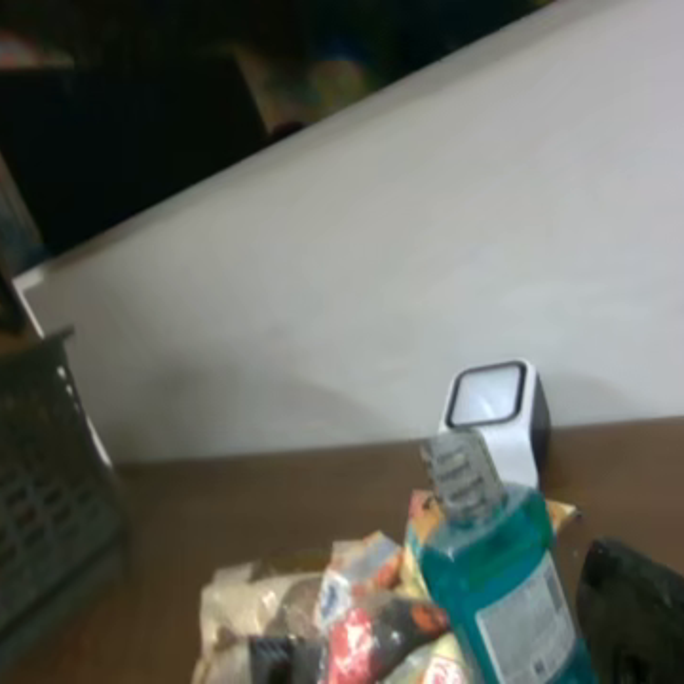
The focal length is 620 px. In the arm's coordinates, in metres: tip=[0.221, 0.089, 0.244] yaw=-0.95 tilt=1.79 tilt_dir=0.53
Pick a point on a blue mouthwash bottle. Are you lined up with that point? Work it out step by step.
Blue mouthwash bottle: pixel (487, 561)
Going straight down, the gripper lands: below the image
Offset right in the image ≈ 0.051 m
Offset up in the image ≈ 0.183 m
Image right, in the arm's axes = (cos(yaw), sin(yaw)) = (cos(-0.95), sin(-0.95)) = (0.582, -0.813)
Image up, in the arm's axes = (-sin(yaw), cos(yaw)) = (0.813, 0.582)
Move = offset right × image right + offset up × image up = 0.051 × (0.582, -0.813) + 0.183 × (0.813, 0.582) = (0.178, 0.065) m
Goal = tip + move = (0.221, 0.089) + (0.178, 0.065) = (0.399, 0.154) m
Distance to move = √(0.178² + 0.065²) = 0.189 m
Lined up (within 0.02 m)? 0.189 ≥ 0.02, so no
